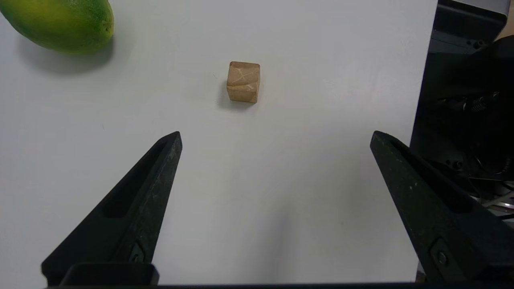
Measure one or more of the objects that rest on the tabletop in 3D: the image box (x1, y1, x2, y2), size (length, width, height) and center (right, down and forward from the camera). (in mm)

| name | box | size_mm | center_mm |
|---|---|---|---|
| wooden cube | [226, 61, 260, 103] | [27, 25, 26] | [-11, -51, 224] |

